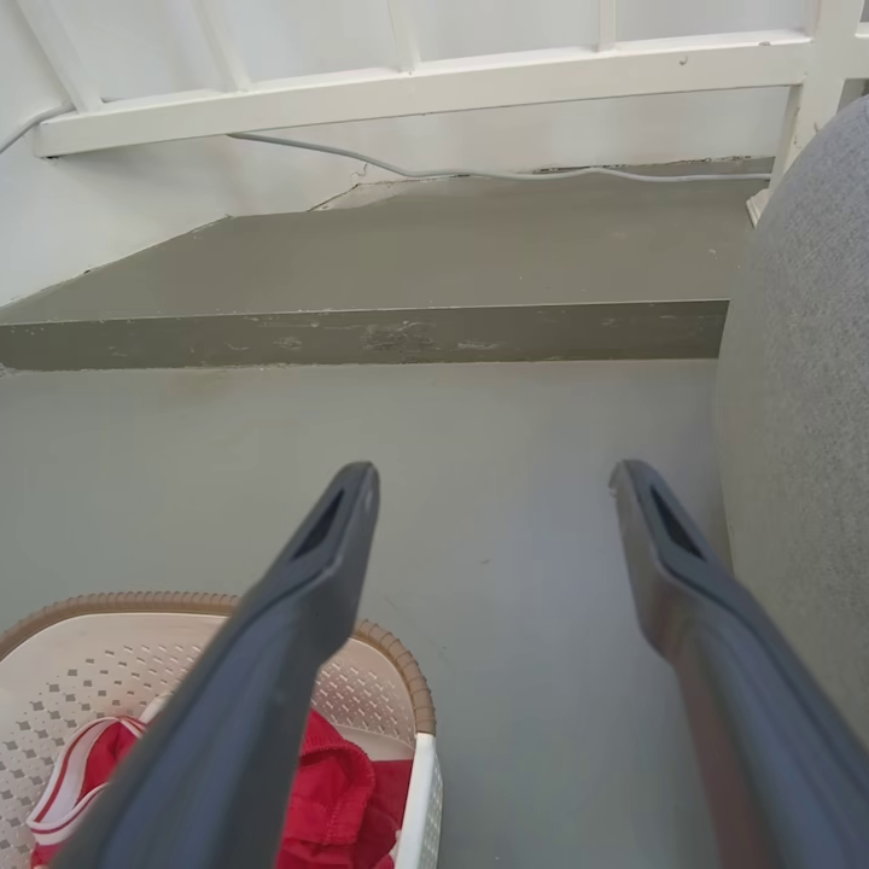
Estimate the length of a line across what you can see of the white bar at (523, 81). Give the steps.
Real size ≈ 82.6 cm
Endpoints: (40, 127), (808, 54)
Apparent size = √((808 − 40)² + (127 − 54)²) = 771 px
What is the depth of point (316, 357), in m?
0.702
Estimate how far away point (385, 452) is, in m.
0.596
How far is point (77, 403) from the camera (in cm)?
72.4
